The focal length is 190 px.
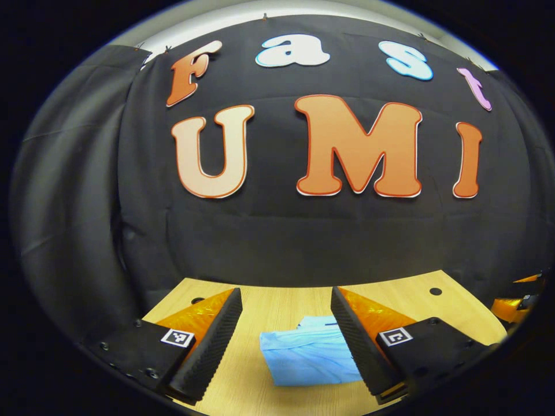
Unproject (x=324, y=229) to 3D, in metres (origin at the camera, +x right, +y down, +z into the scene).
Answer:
(0.131, 0.069, 0.507)

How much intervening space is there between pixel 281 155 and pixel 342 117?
199 millimetres

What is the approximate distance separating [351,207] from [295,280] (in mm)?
329

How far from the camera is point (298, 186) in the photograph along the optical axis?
0.477m

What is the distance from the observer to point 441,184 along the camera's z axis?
39.3 centimetres

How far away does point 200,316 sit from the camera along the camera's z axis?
0.090 m

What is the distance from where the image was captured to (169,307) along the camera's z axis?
0.487 metres

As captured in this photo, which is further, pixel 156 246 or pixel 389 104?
pixel 156 246

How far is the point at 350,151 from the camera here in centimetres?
41.7

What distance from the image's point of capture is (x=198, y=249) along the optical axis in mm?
612

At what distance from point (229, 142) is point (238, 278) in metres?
0.514

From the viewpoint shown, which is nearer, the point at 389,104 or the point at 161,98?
the point at 389,104

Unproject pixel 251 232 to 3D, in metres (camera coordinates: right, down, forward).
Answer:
(-0.078, 0.084, 0.547)

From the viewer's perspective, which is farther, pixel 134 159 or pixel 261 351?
pixel 134 159

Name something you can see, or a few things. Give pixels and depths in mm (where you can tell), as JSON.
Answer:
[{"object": "wooden table", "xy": [274, 303], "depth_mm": 552}, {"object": "light blue shirt", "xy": [308, 353]}]

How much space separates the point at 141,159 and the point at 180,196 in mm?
247

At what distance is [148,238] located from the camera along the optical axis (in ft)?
1.941

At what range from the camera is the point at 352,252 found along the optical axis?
1.685 ft
